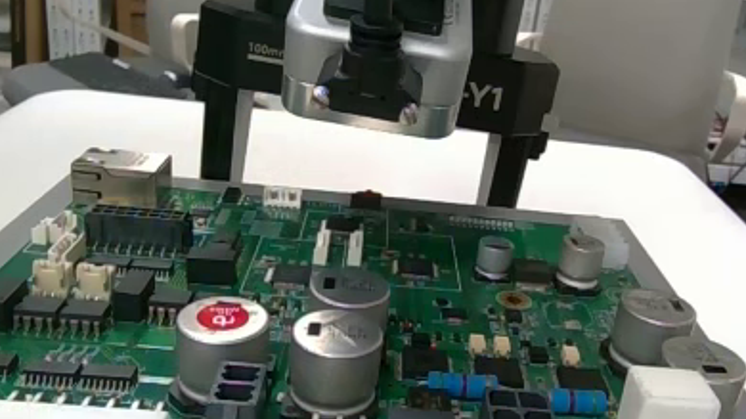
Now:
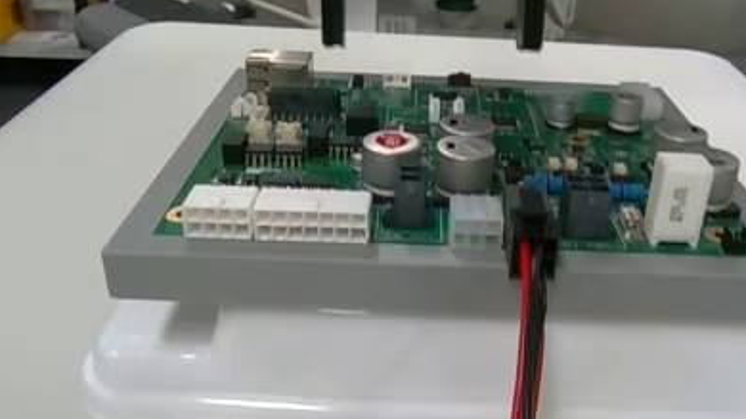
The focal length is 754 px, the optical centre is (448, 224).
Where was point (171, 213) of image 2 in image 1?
out of view
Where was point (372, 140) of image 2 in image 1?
[192, 317]
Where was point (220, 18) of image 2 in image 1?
[160, 85]
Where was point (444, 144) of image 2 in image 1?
[305, 327]
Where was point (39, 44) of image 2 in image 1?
out of view
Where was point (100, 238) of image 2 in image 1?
out of view
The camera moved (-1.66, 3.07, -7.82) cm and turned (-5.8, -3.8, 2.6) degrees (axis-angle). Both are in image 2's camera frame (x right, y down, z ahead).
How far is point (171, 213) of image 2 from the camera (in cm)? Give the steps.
In image 1: out of view, so can't triangulate
Depth ≈ 22.2 cm
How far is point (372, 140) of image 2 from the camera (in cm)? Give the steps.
In image 1: (192, 317)
Lens distortion: small
Without the rotation = (192, 317) rotated by (5.8, 3.8, -2.6) degrees = (251, 249)
Shift in x = 251 - 372 = -121 px
Pixels from centre = 251 - 448 = -197 px
Depth = (focal length * move right - pixels from centre * move ahead) / shift = (754 * (-1.66) - (-197) * (-7.82)) / (-121) = (-1251.64 - 1540.54) / (-121) = -2792.18 / (-121) = 23.1 cm
